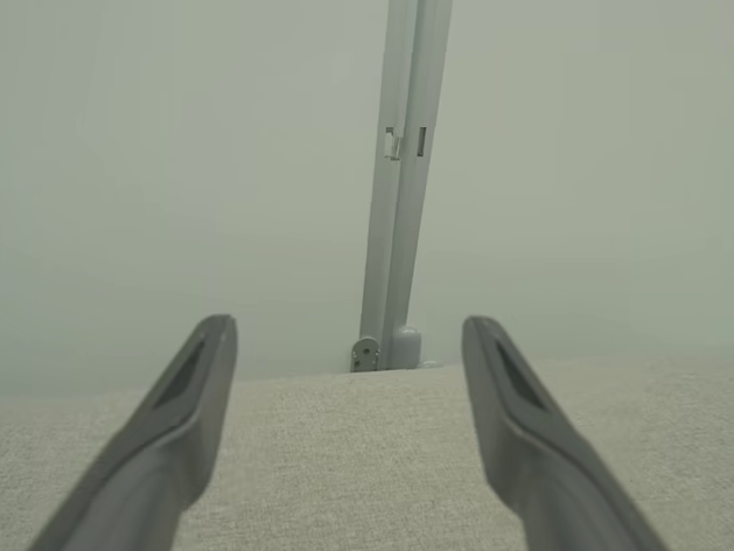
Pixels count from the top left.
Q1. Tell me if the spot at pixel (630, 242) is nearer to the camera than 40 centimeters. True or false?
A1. False

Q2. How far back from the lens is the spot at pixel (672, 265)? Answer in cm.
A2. 82.1 centimeters

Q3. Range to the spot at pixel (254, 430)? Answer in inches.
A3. 13.2 inches

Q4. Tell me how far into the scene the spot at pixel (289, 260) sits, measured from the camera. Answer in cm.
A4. 66.1 centimeters

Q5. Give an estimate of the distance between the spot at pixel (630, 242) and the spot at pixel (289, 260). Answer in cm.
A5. 46.2 centimeters

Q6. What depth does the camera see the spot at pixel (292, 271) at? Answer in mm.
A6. 666 millimeters

